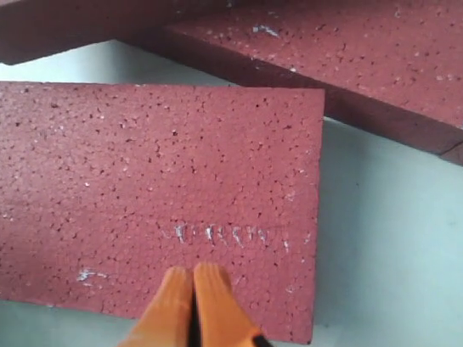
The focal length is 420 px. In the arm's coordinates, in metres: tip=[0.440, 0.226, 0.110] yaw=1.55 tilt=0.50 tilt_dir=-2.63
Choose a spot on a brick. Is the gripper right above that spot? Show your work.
Brick: at (69, 191)
Spot straight below the gripper: (237, 267)
Gap right in the image ≈ -0.087 m
Gap up in the image ≈ 0.035 m
Image right, in the arm's axes = (cos(yaw), sin(yaw)) = (cos(1.55), sin(1.55)) = (0.021, 1.000)
Image up, in the arm's axes = (-sin(yaw), cos(yaw)) = (-1.000, 0.021)
Move = gap right * image right + gap up * image up = -0.087 * (0.021, 1.000) + 0.035 * (-1.000, 0.021) = (-0.037, -0.086) m
New position = tip + move = (0.440, 0.226) + (-0.037, -0.086) = (0.403, 0.140) m
Distance to move = sqrt((-0.037)^2 + (-0.086)^2) = 0.094 m
Lined up (within 0.02 m)? 0.094 >= 0.02, so no
